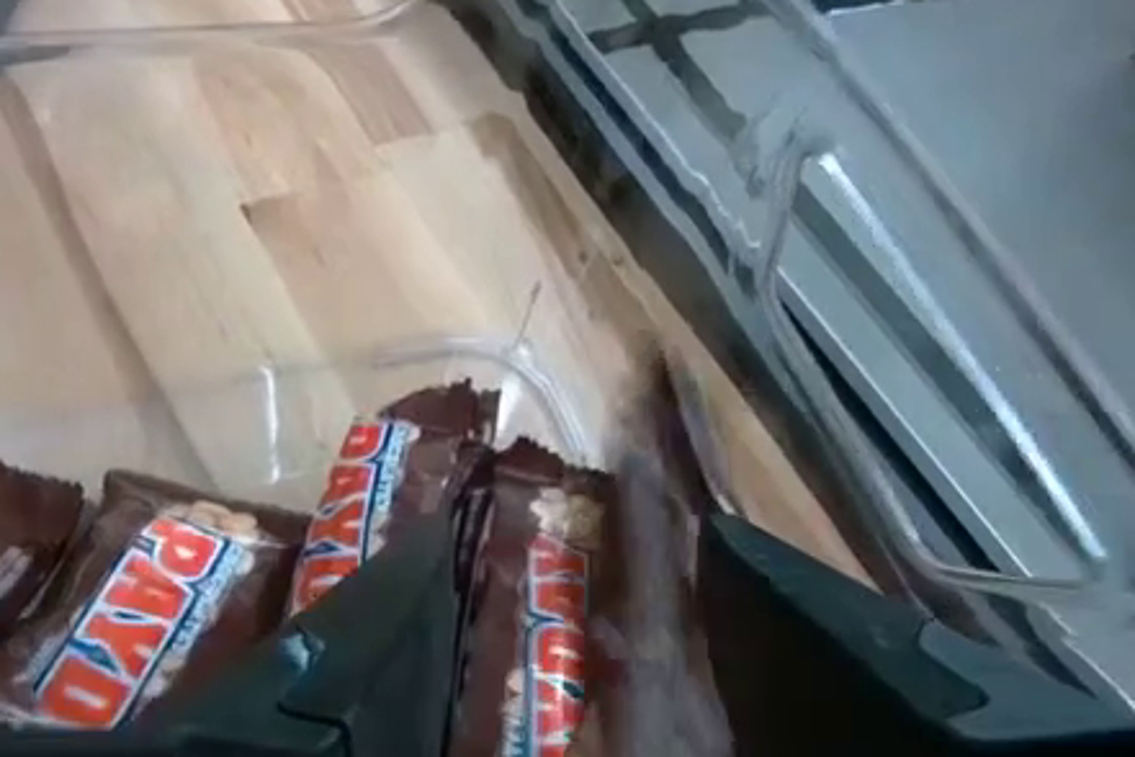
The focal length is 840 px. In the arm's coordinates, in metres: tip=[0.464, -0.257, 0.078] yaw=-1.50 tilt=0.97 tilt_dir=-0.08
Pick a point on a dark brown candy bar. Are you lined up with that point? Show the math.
Dark brown candy bar: at (171, 598)
Going straight down, the gripper lands at: (529, 661)
Gap right in the picture ~ -0.061 m
Gap up in the picture ~ 0.009 m
Picture right, in the arm's axes = (cos(yaw), sin(yaw)) = (cos(-1.50), sin(-1.50)) = (0.071, -0.997)
Picture up, in the arm's axes = (-sin(yaw), cos(yaw)) = (0.997, 0.071)
Move = gap right * picture right + gap up * picture up = -0.061 * (0.071, -0.997) + 0.009 * (0.997, 0.071) = (0.005, 0.061) m
New position = tip + move = (0.464, -0.257) + (0.005, 0.061) = (0.469, -0.196) m
Length of the move = sqrt(0.005**2 + 0.061**2) = 0.061 m
Lined up (within 0.02 m)? 0.061 >= 0.02, so no
